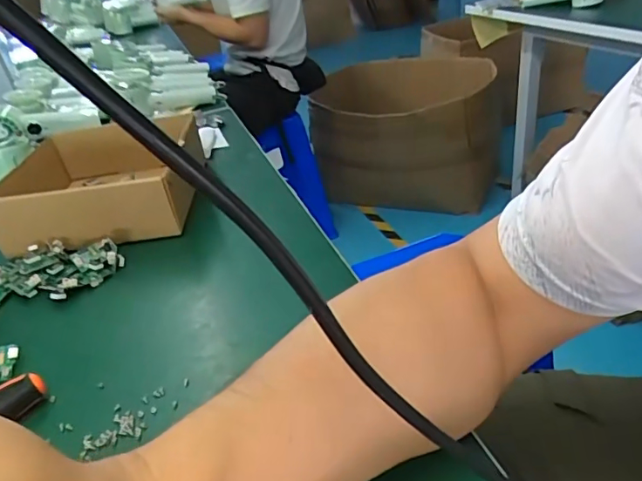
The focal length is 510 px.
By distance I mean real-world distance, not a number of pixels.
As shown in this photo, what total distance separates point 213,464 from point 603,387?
0.442 m

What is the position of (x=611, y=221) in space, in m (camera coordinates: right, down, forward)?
(0.137, -0.009, 0.234)

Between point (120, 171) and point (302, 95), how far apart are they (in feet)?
3.923

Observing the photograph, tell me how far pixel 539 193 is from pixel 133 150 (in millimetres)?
564

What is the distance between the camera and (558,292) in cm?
27.1

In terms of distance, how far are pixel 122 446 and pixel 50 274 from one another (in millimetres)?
240

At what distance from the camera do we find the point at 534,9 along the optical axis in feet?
3.973

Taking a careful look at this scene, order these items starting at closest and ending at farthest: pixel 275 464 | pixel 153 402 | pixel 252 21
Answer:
1. pixel 275 464
2. pixel 153 402
3. pixel 252 21

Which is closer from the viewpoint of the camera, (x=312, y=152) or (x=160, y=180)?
(x=160, y=180)

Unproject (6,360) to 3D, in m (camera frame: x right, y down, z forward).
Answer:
(-0.248, 0.095, 0.408)

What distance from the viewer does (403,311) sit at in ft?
0.893

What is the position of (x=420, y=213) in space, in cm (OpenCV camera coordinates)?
(42.4, -11.3, 212.6)

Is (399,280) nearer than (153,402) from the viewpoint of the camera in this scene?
Yes

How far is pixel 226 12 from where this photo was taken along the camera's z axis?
150.9 centimetres

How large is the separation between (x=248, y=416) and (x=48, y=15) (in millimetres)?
2250

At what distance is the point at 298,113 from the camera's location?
182.8 cm

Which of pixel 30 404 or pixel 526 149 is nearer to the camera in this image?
pixel 30 404

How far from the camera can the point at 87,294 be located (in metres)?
0.493

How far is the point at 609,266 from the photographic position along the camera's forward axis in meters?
0.244

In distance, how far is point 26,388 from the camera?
36.6 cm

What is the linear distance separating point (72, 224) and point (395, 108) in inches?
72.76

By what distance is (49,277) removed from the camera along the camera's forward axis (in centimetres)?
50.3

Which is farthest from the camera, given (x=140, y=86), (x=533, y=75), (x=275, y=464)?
(x=533, y=75)
